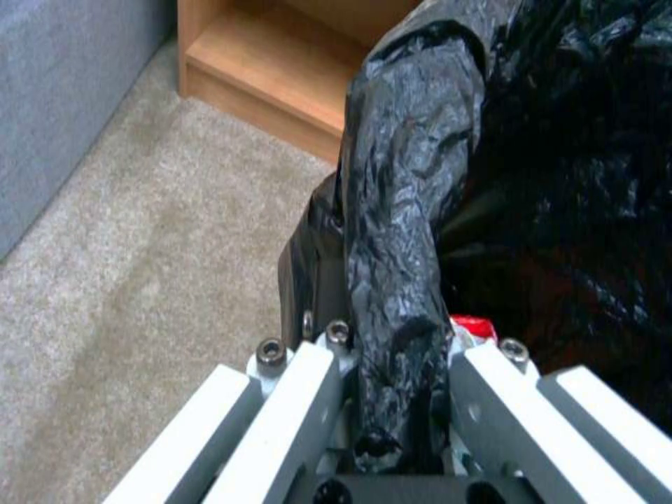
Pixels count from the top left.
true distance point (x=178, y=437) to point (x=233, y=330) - 38.0 cm.
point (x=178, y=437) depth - 7.1 cm.
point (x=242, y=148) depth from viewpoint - 60.2 cm.
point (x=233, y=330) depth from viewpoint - 43.5 cm.
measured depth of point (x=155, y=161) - 52.7 cm.
